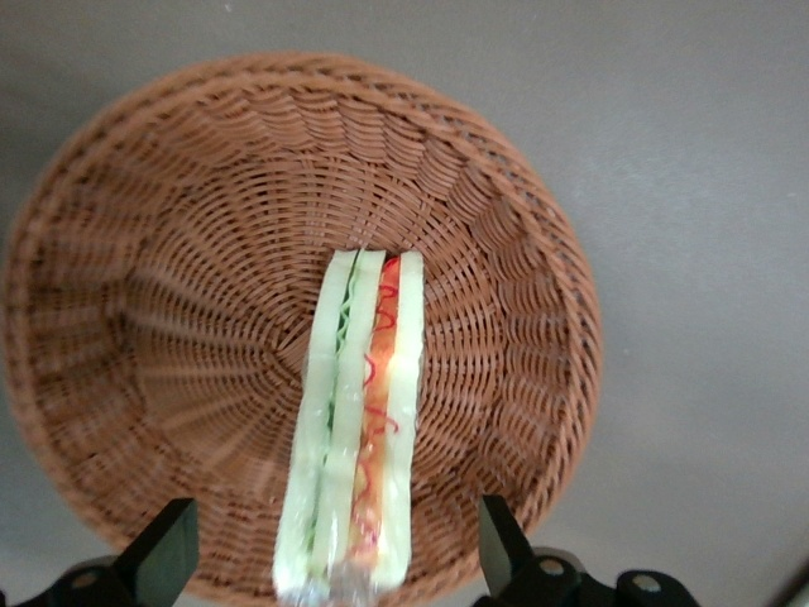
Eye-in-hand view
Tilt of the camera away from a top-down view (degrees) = 14°
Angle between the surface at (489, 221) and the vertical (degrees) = 29°
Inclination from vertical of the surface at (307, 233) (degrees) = 89°
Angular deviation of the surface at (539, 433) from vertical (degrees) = 31°
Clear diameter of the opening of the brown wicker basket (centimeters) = 26.9 cm
